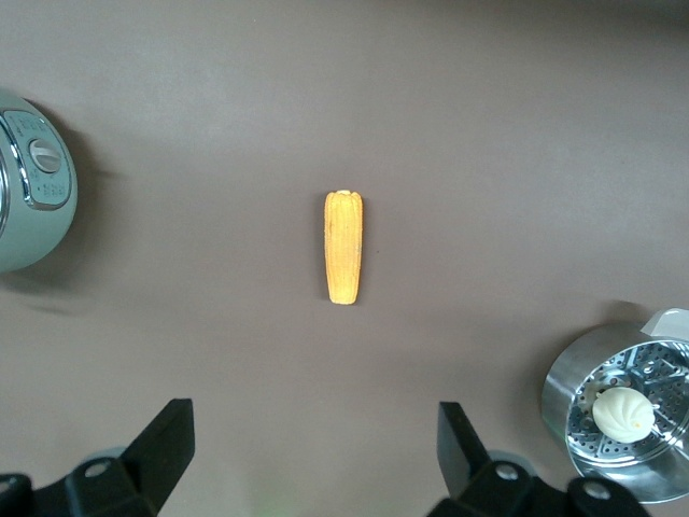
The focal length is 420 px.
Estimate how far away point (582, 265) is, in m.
0.60
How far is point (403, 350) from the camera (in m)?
0.62
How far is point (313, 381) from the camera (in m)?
0.63
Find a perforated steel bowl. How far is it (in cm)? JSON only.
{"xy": [644, 360], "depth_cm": 61.7}
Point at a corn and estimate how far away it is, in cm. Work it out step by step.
Pixel: (342, 204)
Edge pixels: (343, 191), (343, 304)
Apparent span = 304 - 191 = 113 px
Real span ≈ 15.5 cm
Distance from the camera = focal length · real span / apparent span = 420 · 15.5 / 113 = 57.6 cm
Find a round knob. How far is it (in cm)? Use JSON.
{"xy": [46, 156], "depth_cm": 49.5}
